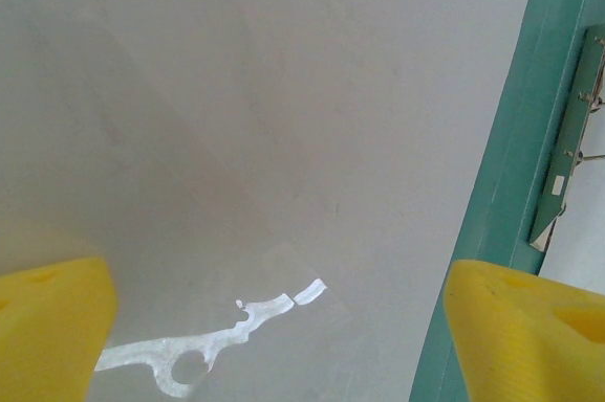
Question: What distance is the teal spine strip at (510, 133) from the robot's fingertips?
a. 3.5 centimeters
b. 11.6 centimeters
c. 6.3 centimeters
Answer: b

